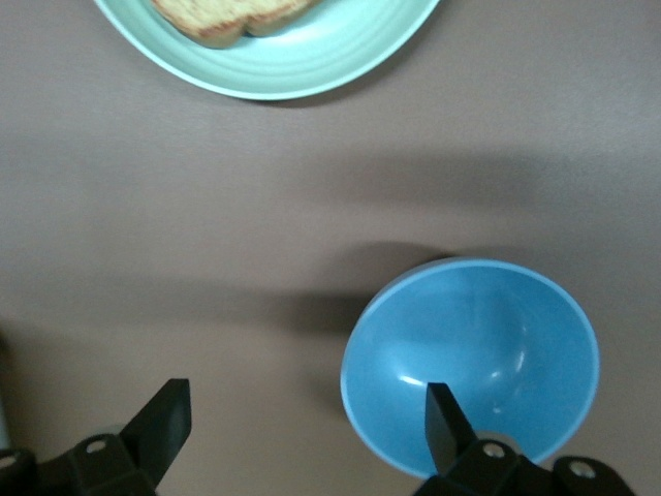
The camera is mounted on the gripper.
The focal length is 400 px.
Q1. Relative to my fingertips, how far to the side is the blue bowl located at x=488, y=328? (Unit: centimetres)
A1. Right by 10.8 cm.

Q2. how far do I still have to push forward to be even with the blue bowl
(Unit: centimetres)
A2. 9.1 cm.

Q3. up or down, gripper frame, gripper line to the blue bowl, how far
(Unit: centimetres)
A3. Up by 0.6 cm.

